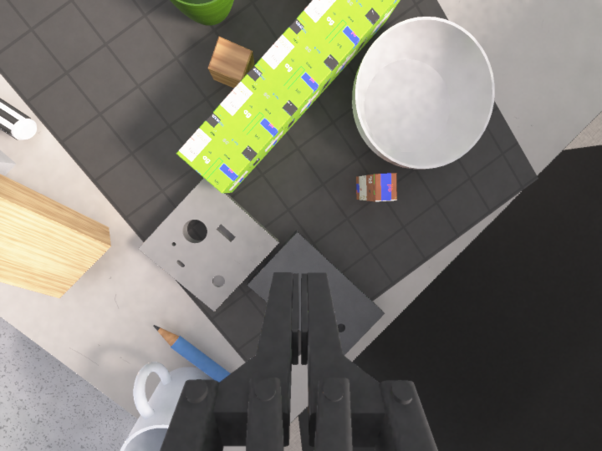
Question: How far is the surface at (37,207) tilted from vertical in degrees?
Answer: 0 degrees

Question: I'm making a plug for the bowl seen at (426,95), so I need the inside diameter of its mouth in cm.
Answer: 14.0 cm

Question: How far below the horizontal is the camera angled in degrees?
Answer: 81 degrees

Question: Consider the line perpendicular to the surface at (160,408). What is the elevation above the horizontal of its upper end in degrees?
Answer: 0 degrees

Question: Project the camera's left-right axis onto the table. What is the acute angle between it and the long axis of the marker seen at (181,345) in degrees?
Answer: 42 degrees

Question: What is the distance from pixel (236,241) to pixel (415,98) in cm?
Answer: 25.8 cm

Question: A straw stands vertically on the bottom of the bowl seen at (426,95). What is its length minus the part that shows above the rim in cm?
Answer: 4.2 cm

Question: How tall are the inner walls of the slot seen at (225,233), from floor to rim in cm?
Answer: 1.1 cm

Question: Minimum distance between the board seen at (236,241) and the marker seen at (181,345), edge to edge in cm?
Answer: 5.3 cm

